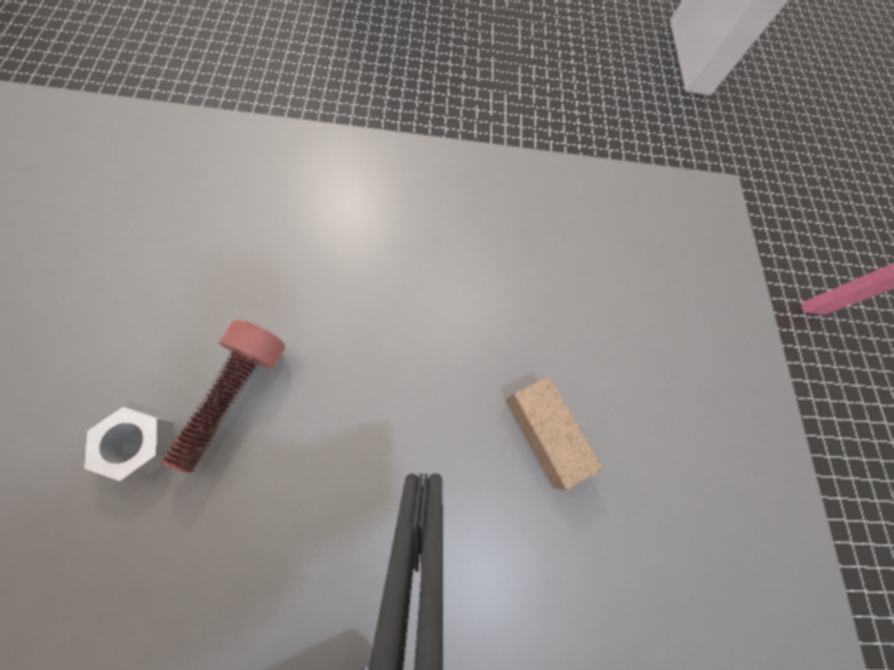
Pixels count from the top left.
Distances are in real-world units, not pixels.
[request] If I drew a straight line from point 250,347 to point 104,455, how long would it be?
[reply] 0.107 m.
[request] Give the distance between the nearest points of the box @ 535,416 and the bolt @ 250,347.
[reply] 0.162 m.
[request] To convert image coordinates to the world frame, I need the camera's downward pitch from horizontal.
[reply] 68 degrees.
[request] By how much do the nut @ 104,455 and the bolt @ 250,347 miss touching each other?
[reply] 0.005 m.
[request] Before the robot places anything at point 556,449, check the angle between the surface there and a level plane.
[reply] 1 degree.
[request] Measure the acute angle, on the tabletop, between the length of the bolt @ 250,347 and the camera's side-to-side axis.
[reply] 68 degrees.
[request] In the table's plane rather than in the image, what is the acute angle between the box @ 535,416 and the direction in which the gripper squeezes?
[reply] 65 degrees.
